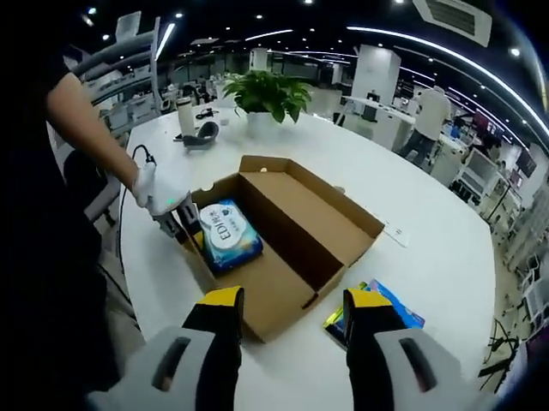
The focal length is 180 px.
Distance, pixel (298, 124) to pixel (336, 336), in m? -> 1.00 metres.
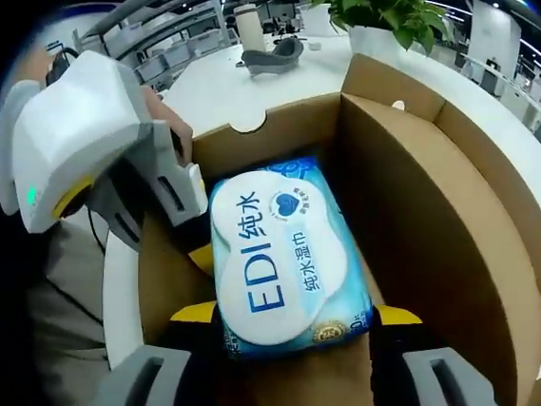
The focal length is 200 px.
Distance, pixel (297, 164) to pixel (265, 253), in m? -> 0.08 metres.
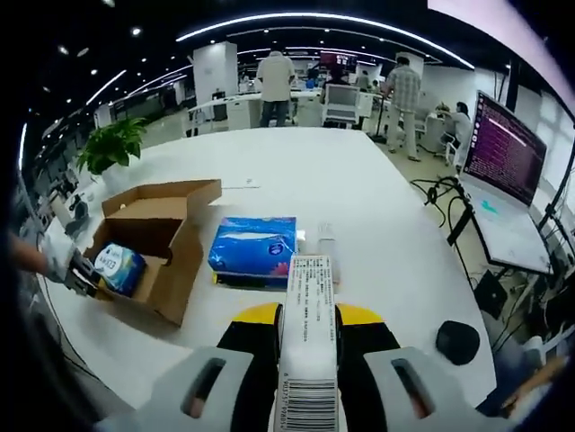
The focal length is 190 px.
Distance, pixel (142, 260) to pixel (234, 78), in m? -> 5.88 metres.
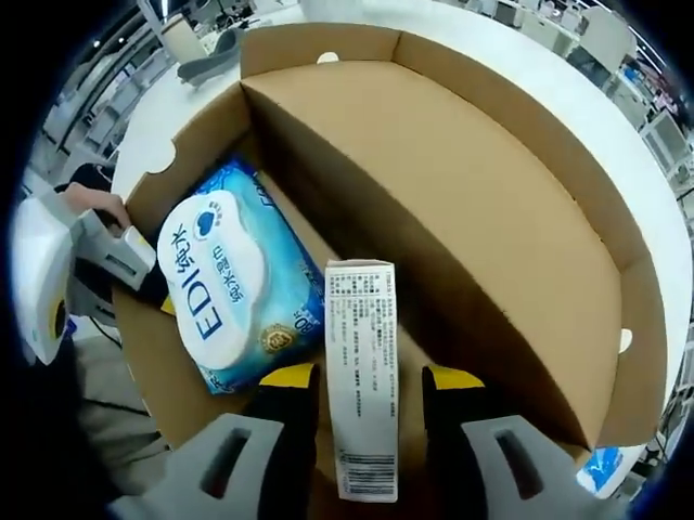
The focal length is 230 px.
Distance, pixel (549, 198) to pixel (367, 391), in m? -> 0.14 metres.
